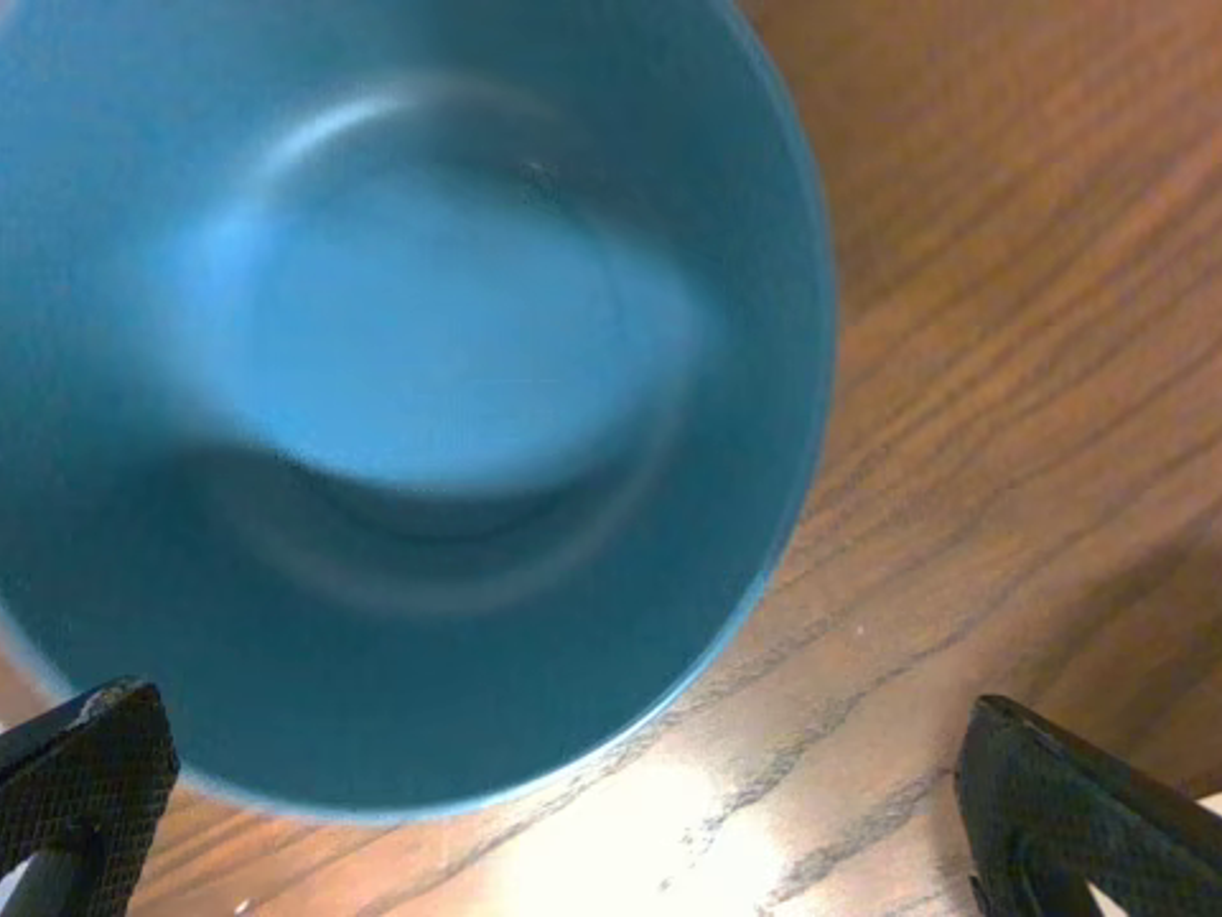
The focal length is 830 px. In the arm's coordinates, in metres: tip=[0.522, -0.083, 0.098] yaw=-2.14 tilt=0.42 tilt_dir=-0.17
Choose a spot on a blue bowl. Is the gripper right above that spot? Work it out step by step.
Blue bowl: at (411, 360)
Where the gripper would land: (616, 613)
Error right in the image ≈ -0.054 m
Error up in the image ≈ 0.053 m
Image right, in the arm's axes = (cos(yaw), sin(yaw)) = (cos(-2.14), sin(-2.14)) = (-0.539, -0.842)
Image up, in the arm's axes = (-sin(yaw), cos(yaw)) = (0.842, -0.539)
Move = error right × image right + error up × image up = -0.054 × (-0.539, -0.842) + 0.053 × (0.842, -0.539) = (0.074, 0.017) m
Goal = tip + move = (0.522, -0.083) + (0.074, 0.017) = (0.596, -0.066) m
Length of the move = √(0.074² + 0.017²) = 0.076 m
Lined up (within 0.02 m)? 0.076 ≥ 0.02, so no
